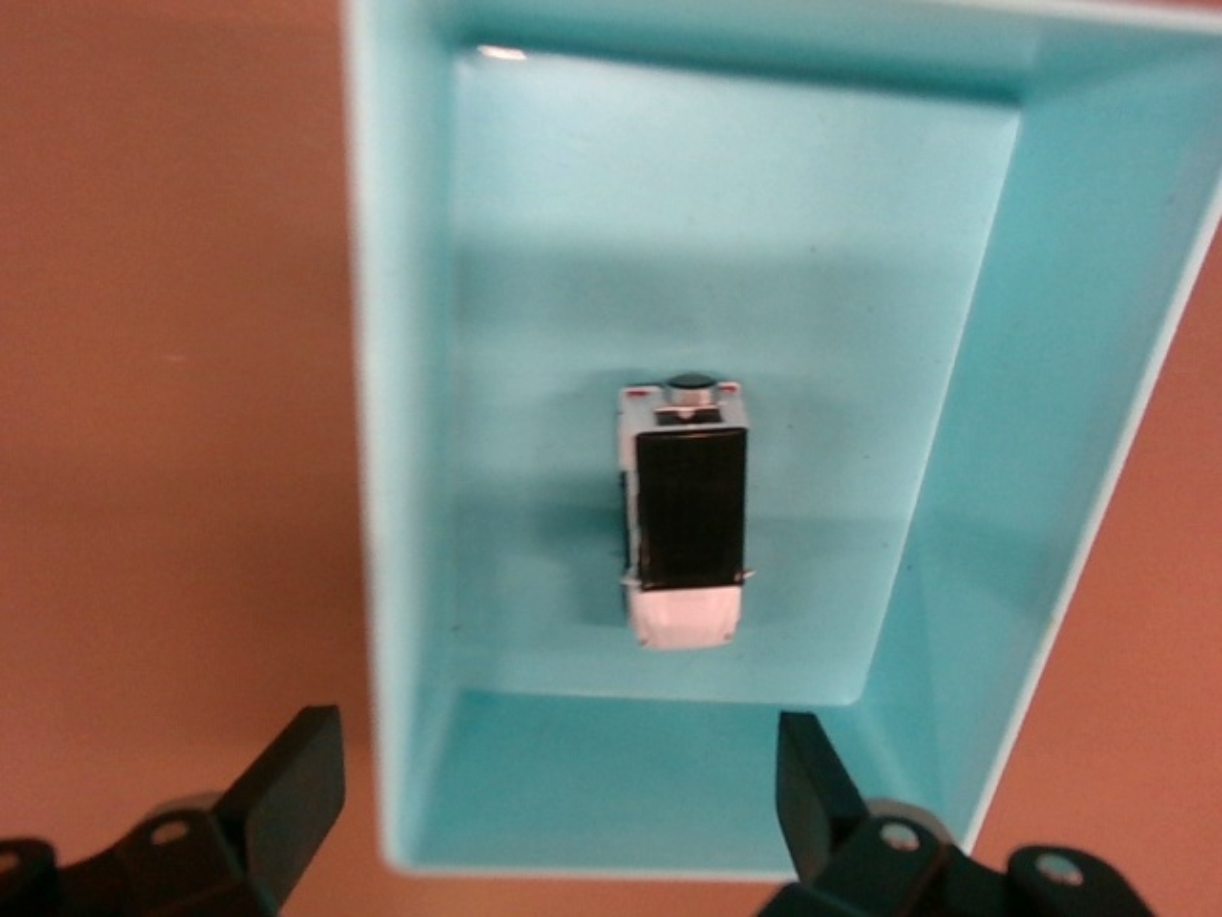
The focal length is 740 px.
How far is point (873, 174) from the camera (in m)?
0.294
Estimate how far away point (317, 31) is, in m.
0.267
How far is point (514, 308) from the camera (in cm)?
30.8
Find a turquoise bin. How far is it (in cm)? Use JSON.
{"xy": [411, 480], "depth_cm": 26.6}
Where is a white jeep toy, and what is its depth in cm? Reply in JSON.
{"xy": [686, 509], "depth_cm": 28.8}
